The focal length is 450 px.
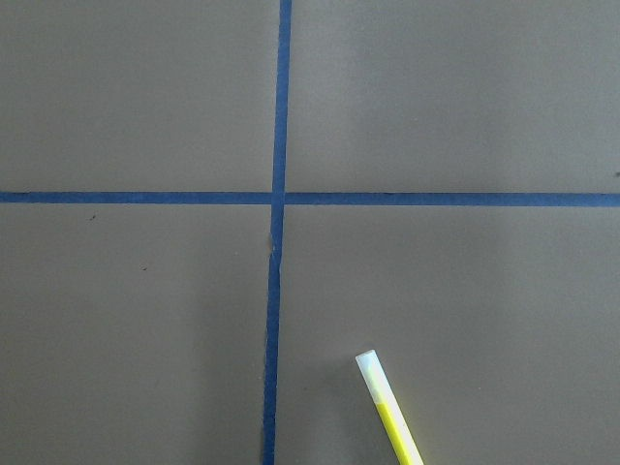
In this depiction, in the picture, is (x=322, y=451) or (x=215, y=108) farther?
(x=215, y=108)

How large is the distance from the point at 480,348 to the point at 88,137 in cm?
36.7

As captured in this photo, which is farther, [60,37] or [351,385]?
[60,37]

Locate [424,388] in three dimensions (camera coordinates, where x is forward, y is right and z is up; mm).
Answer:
(337, 85, -119)

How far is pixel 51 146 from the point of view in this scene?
0.393m

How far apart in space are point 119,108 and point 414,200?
0.263 meters

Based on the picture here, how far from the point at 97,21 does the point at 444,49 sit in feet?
1.001

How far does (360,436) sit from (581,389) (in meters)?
0.165

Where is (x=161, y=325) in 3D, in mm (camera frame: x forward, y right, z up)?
(365, -122, -77)

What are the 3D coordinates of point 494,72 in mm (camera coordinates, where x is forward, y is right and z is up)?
(356, 146, 126)

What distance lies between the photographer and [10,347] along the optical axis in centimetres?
37.8

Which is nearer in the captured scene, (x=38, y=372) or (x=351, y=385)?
(x=351, y=385)

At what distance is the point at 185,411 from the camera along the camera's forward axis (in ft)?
1.165

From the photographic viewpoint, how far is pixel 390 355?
1.123 feet

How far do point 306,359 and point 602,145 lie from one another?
0.918 feet

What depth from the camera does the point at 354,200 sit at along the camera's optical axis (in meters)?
0.358

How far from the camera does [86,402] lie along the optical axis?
1.198 ft

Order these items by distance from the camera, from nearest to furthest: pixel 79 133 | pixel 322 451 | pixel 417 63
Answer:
pixel 322 451, pixel 417 63, pixel 79 133

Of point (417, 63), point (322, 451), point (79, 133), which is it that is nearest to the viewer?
point (322, 451)

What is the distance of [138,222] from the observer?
377mm

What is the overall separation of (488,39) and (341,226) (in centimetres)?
19.1

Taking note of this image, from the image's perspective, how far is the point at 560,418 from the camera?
32.4 centimetres

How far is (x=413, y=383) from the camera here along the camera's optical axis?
13.31 inches
